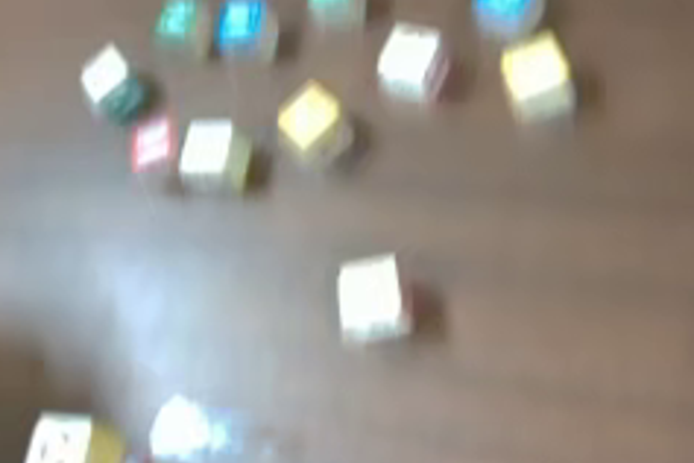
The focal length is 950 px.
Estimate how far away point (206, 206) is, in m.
0.599
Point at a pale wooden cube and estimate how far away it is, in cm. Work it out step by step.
Pixel: (373, 288)
Edges: (370, 259), (379, 341)
Size in the image = √((379 - 370)² + (341 - 259)²) = 82 px
Real size ≈ 4.2 cm
Distance = focal length × real size / size in the image = 950 × 4.2 / 82 = 48.7 cm
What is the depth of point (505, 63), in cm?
53.3
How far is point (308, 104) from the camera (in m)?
0.570
